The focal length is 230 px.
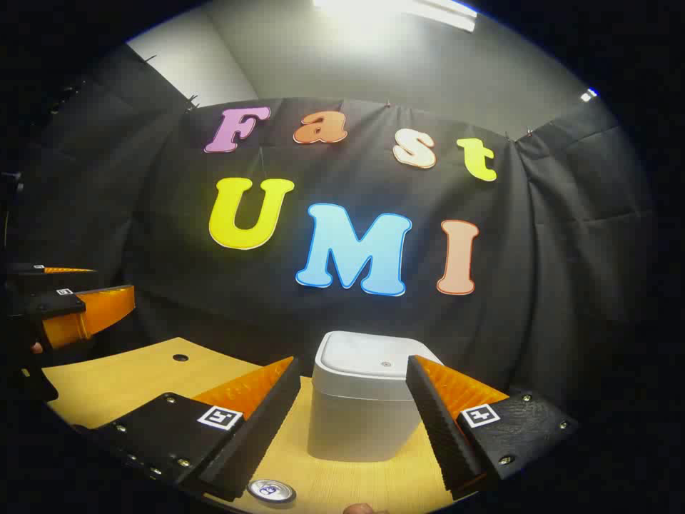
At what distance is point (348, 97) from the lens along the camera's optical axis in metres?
0.793

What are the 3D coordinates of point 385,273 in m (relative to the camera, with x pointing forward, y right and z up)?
(0.692, 0.134, -0.059)

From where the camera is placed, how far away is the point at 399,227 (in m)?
0.710

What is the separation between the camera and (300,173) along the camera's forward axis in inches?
28.97

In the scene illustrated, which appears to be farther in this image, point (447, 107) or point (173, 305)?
point (447, 107)

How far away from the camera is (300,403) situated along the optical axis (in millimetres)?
461

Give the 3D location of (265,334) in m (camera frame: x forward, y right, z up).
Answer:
(0.672, -0.253, -0.283)

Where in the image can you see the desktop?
(139, 378)

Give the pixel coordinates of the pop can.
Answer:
(272,490)

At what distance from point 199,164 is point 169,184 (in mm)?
157

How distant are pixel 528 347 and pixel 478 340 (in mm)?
240

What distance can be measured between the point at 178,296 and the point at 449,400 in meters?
0.871

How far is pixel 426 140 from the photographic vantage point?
2.501 feet

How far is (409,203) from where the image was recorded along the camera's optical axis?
2.390 feet

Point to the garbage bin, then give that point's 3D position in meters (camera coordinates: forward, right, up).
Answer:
[361,407], at (0.238, 0.022, -0.226)

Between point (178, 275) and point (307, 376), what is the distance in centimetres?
59.9

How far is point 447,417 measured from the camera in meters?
0.063

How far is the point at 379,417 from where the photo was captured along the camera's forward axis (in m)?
0.235
